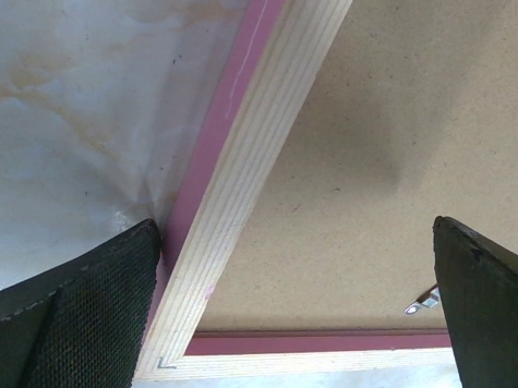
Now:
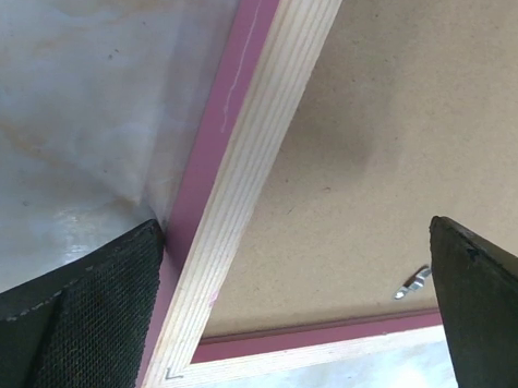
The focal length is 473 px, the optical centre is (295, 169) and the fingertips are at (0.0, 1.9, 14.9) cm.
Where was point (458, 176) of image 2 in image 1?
[482, 189]
